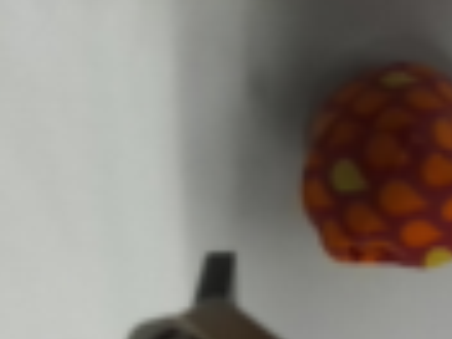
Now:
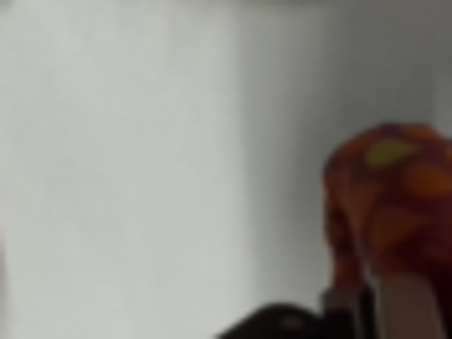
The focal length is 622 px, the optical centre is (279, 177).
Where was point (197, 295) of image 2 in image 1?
[165, 284]
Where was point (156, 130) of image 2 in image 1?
[125, 113]
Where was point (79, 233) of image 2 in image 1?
[39, 219]
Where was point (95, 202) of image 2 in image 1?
[56, 187]
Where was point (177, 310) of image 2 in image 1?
[143, 300]
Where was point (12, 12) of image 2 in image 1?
out of view
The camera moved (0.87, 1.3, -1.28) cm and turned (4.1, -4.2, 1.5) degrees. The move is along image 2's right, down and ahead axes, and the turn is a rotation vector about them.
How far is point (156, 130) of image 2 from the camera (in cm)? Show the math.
Same point in image 1: (125, 113)
Lens distortion: small
Corrected for the turn = (125, 113) rotated by (-4.1, 4.2, -1.5) degrees = (172, 162)
Shift in y = 162 - 130 = 32 px
Pixels from centre = 162 - 177 = -15 px
Depth = (focal length * move down - pixels from centre * move ahead) / shift = (622 * 1.3 - (-15) * (-1.28)) / 32 = (808.6 - 19.2) / 32 = 789.4 / 32 = 24.7 cm
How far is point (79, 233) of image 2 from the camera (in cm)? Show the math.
Same point in image 1: (39, 219)
Lens distortion: small
Corrected for the turn = (39, 219) rotated by (-4.1, 4.2, -1.5) degrees = (90, 268)
Shift in y = 268 - 233 = 35 px
Pixels from centre = 268 - 177 = 91 px
Depth = (focal length * move down - pixels from centre * move ahead) / shift = (622 * 1.3 - 91 * (-1.28)) / 35 = (808.6 - (-116.48)) / 35 = 925.08 / 35 = 26.4 cm
